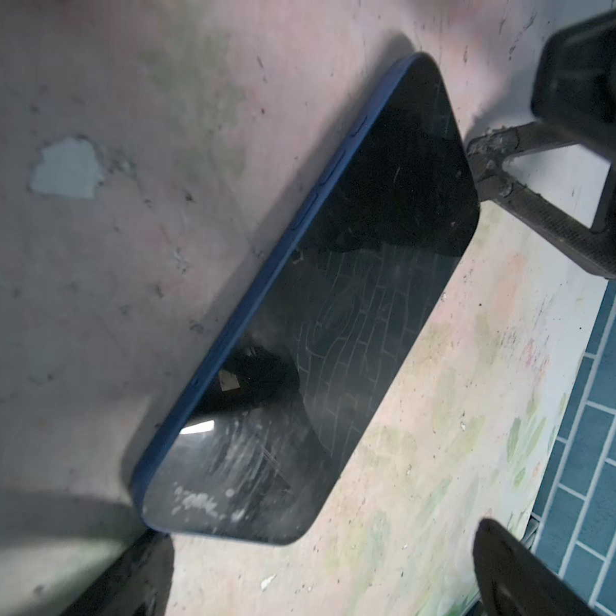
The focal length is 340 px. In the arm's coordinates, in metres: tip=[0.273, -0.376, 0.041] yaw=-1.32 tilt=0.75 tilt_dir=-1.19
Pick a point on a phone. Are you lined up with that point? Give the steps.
Phone: at (243, 460)
Going straight down, the gripper lands at: (266, 485)
Error right in the picture: about -0.007 m
Error up in the picture: about 0.012 m
Picture right, in the arm's axes = (cos(yaw), sin(yaw)) = (cos(-1.32), sin(-1.32)) = (0.248, -0.969)
Picture up, in the arm's axes = (-sin(yaw), cos(yaw)) = (0.969, 0.248)
Move = error right * picture right + error up * picture up = -0.007 * (0.248, -0.969) + 0.012 * (0.969, 0.248) = (0.010, 0.010) m
New position = tip + move = (0.273, -0.376) + (0.010, 0.010) = (0.283, -0.366) m
Distance to move = sqrt(0.010^2 + 0.010^2) = 0.014 m
Lined up (within 0.02 m)? 0.014 < 0.02, so yes
